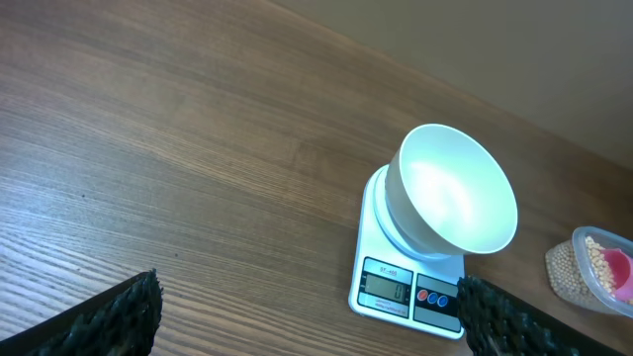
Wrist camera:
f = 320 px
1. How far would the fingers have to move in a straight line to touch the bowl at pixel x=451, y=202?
About 387mm.
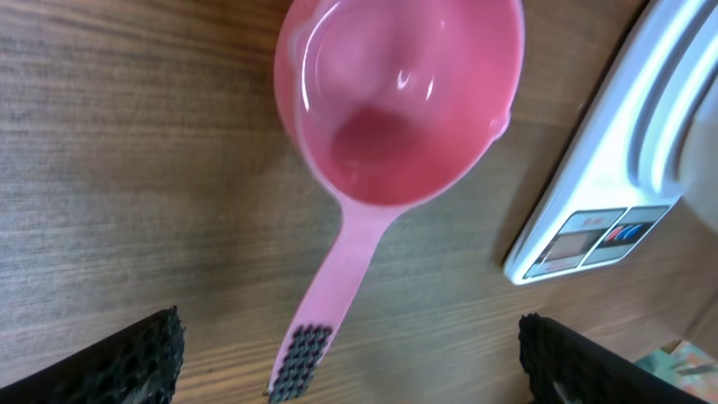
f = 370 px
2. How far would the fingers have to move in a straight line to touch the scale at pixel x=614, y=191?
About 192mm.
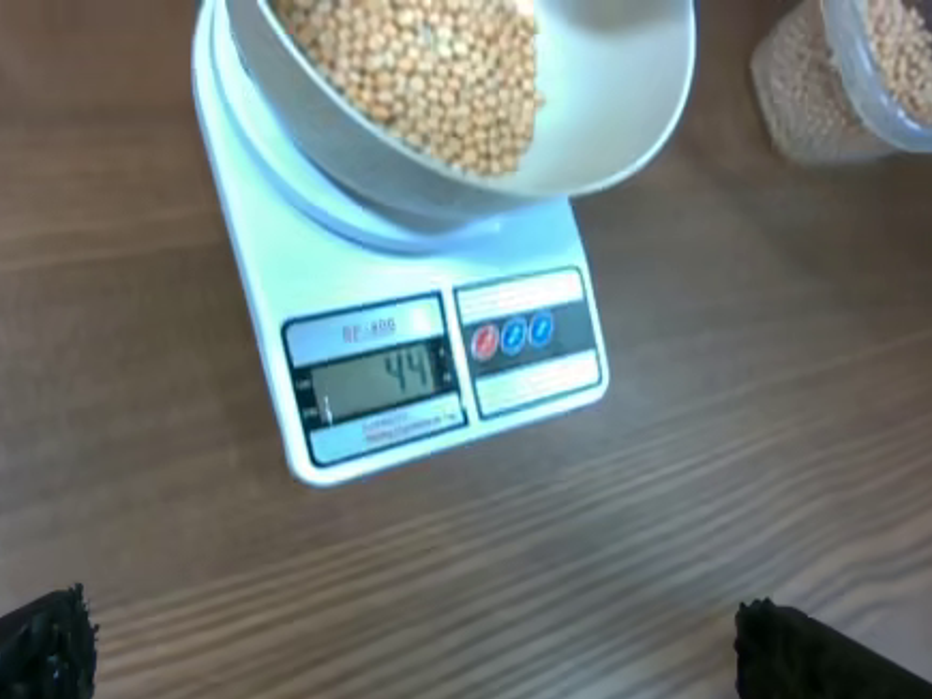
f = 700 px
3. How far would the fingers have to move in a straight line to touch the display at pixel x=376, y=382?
About 176mm.
